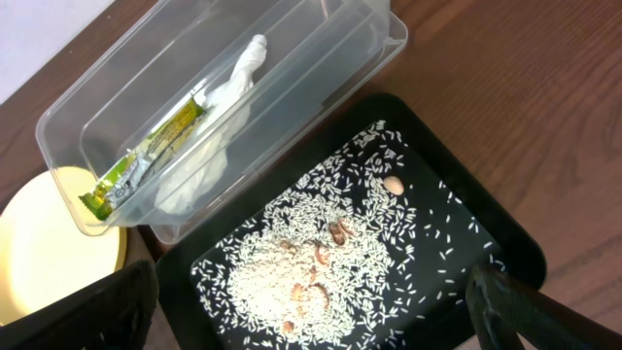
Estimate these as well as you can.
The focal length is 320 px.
<question>When the yellow plate at (54, 259) is dragged toward the photo's centre, which side of it trails, left or right?</question>
<answer>left</answer>
<question>In photo terms, if a rope tied to the shallow glossy black rectangular tray at (439, 333) is pulled rightwards, does the shallow glossy black rectangular tray at (439, 333) move toward the centre or away from the centre?</question>
<answer>away from the centre</answer>
